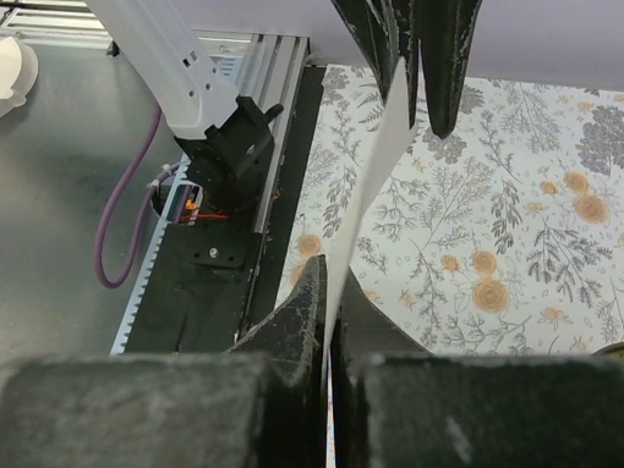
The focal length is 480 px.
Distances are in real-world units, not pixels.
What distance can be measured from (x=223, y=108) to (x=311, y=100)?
0.841 feet

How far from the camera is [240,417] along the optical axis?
0.033m

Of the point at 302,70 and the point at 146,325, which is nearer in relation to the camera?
the point at 146,325

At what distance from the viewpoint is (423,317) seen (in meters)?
0.513

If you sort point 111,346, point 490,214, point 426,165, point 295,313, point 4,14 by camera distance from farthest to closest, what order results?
point 4,14 > point 426,165 > point 490,214 > point 111,346 > point 295,313

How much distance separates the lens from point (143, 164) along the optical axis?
2.089 feet

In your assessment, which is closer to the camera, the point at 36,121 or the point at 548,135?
the point at 548,135

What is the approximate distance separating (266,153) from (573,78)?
1.684ft

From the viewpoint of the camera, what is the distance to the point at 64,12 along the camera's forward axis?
80.6cm

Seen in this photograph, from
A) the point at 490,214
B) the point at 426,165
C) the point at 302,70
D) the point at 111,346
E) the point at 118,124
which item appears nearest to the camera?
the point at 111,346

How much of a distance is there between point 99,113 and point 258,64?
24.0cm

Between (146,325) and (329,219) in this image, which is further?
(329,219)

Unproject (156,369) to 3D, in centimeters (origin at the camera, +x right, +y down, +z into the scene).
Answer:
(-1.1, 1.0, 3.5)

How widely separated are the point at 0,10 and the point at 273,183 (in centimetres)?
61.3

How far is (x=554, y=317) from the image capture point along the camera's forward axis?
0.505 meters

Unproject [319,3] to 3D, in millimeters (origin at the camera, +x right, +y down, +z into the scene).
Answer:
(12, -344, 696)

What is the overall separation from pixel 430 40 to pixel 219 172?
0.358 m

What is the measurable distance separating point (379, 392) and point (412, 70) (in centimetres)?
13.2

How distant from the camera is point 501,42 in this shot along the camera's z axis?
0.699 meters

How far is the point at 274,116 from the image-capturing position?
565mm

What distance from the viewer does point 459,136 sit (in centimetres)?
63.7

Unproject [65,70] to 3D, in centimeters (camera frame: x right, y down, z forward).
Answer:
(-37.6, -25.0, 73.4)

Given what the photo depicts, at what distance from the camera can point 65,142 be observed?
66.0cm
